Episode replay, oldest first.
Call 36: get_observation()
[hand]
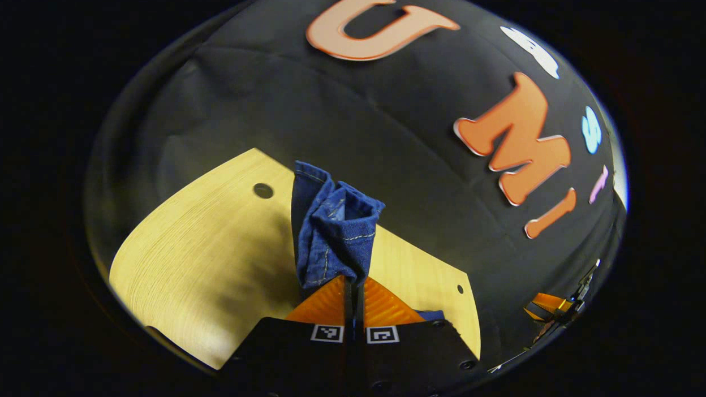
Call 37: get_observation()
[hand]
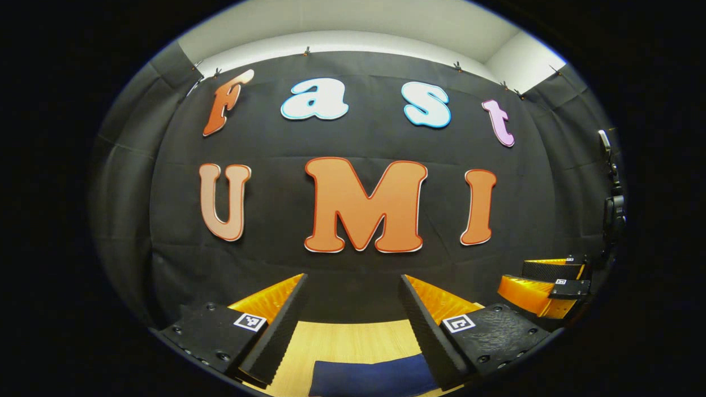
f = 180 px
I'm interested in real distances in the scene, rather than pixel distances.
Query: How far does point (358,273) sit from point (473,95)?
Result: Looks like 87.4 cm.
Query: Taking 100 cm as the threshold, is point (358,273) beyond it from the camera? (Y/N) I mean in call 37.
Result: N
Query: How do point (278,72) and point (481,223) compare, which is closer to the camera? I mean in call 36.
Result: point (278,72)
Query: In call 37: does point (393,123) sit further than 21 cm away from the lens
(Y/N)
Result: Y
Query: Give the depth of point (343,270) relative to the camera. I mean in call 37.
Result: It's 51.8 cm away.
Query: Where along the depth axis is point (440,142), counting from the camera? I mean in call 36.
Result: Roughly 37.4 cm from the viewpoint.
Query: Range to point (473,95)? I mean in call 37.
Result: It's about 49.5 cm away.
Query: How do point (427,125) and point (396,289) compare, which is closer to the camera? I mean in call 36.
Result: Pretty sure it's point (427,125).
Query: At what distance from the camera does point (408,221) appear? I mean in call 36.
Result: The camera is 58.4 cm from point (408,221).
